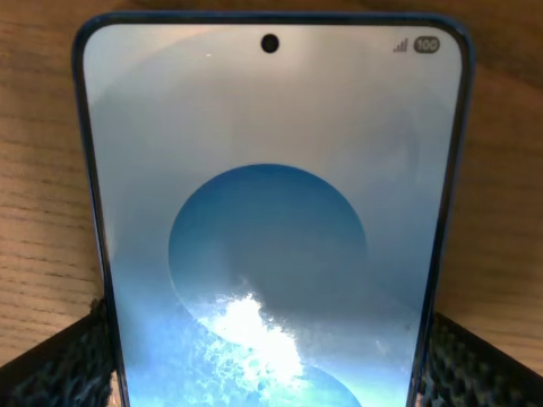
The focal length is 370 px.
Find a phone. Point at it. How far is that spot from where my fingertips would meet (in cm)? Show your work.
Where the fingertips would meet: at (264, 334), depth ≈ 9.5 cm
Phone: at (272, 120), depth ≈ 7.0 cm
Forward = object depth − fingertip depth = 7.0 − 9.5 = -2.5 cm
Right of the fingertips ≈ 0.2 cm
Down from the fingertips ≈ -5.0 cm
Total distance = √(forward² + right² + down²) = √((-2.5)² + 0.2² + (-5.0)²) = 5.6 cm
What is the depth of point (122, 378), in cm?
9.3
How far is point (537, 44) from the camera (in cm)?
7.4
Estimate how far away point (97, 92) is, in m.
0.071
